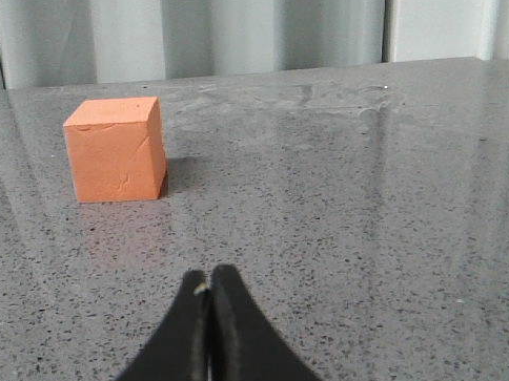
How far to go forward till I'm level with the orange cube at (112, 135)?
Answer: about 24.9 centimetres
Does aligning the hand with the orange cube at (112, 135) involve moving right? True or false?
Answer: false
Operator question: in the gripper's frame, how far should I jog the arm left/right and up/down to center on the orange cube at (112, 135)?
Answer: left: 7.2 centimetres / down: 3.7 centimetres
